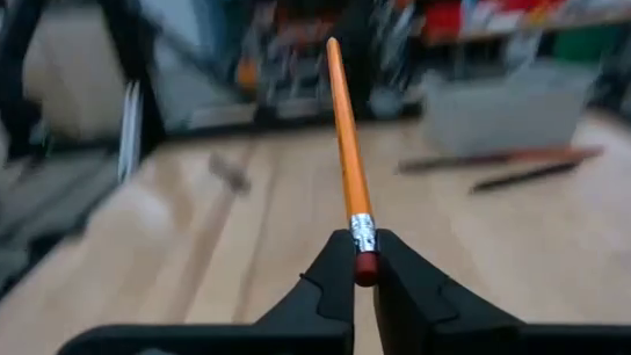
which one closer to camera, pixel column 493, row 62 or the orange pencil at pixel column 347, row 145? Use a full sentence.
Of pixel column 493, row 62 and the orange pencil at pixel column 347, row 145, nearest the camera position is the orange pencil at pixel column 347, row 145.

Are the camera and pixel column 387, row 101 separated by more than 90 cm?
no

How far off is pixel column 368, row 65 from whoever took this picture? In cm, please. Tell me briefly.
Pixel column 368, row 65 sits 60.6 cm from the camera.

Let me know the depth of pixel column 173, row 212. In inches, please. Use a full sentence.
Along the camera's viewing axis, pixel column 173, row 212 is 17.8 in out.

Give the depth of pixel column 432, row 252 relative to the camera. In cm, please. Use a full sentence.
The camera sees pixel column 432, row 252 at a depth of 32.9 cm.

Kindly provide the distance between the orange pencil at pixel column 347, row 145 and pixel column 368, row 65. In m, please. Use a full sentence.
Between the orange pencil at pixel column 347, row 145 and pixel column 368, row 65, the distance is 0.499 m.

